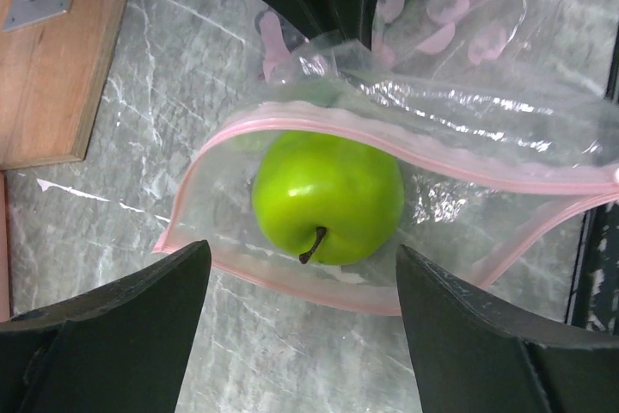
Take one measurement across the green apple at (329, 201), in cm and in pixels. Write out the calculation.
True span ≈ 7.6 cm
Edge pixels: (253, 184), (399, 218)
Span in pixels = √((399 − 253)² + (218 − 184)²) = 150 px
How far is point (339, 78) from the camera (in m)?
0.148
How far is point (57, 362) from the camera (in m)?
0.062
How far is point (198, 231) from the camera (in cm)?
27.1
